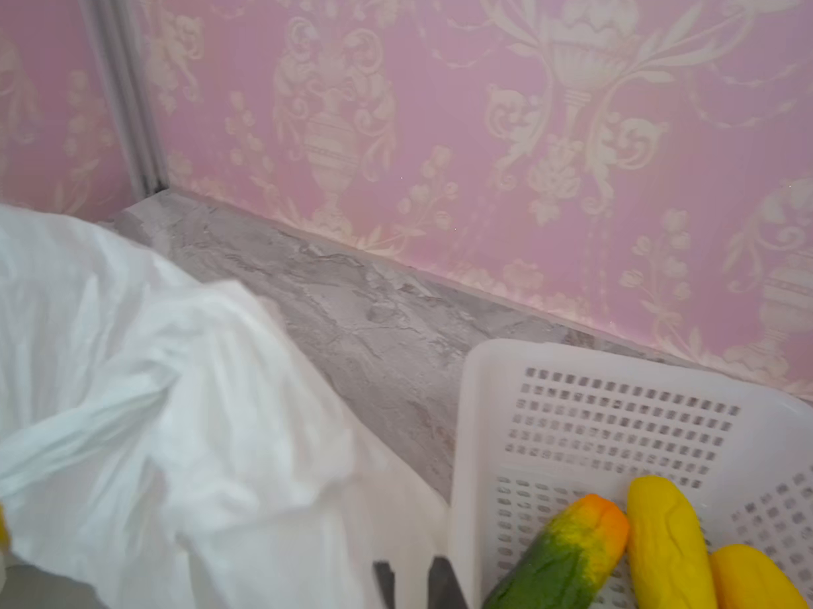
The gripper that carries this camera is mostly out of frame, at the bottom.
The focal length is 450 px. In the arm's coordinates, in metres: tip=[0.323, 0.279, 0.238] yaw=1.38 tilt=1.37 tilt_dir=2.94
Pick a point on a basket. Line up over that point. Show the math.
Basket: at (574, 420)
Spot straight below the gripper: below the image
Error right in the image ≈ 0.151 m
Error up in the image ≈ 0.196 m
Image right, in the arm's axes = (cos(yaw), sin(yaw)) = (cos(1.38), sin(1.38)) = (0.190, 0.982)
Image up, in the arm's axes = (-sin(yaw), cos(yaw)) = (-0.982, 0.190)
Move = error right × image right + error up × image up = 0.151 × (0.190, 0.982) + 0.196 × (-0.982, 0.190) = (-0.164, 0.186) m
Goal = tip + move = (0.323, 0.279) + (-0.164, 0.186) = (0.159, 0.465) m
Length of the move = √((-0.164)² + 0.186²) = 0.248 m
Lined up before moving (within 0.02 m)? 0.248 ≥ 0.02, so no
